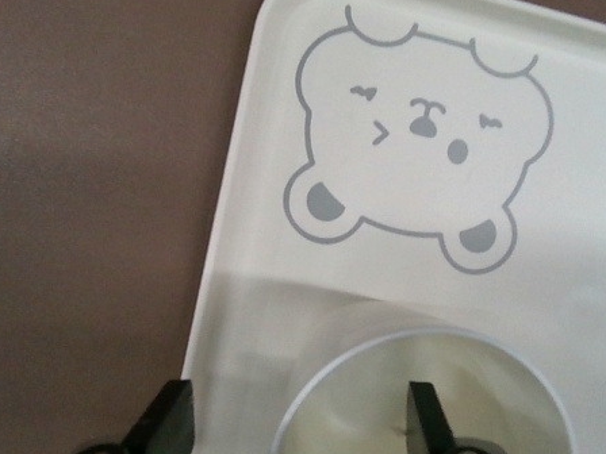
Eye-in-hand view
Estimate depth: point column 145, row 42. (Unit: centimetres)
Looks like 20 centimetres.
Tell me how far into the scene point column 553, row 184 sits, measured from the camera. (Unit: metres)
0.21 metres or so.
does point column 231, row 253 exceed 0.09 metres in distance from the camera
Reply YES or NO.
YES
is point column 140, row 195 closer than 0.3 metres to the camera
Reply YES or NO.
YES
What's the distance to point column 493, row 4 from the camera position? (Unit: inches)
I'd estimate 8 inches.
